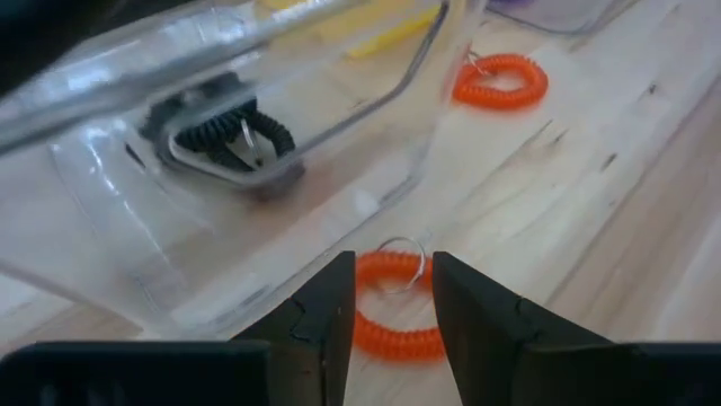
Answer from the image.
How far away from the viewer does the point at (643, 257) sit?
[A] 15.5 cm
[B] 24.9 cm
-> A
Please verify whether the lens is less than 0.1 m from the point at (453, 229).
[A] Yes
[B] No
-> B
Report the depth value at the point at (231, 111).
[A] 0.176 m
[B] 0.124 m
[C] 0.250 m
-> A
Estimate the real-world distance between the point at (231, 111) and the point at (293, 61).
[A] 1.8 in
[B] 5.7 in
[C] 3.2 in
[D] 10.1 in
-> C
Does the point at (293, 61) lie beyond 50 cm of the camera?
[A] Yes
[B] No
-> B
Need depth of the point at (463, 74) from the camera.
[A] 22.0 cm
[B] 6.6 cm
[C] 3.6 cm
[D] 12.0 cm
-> A
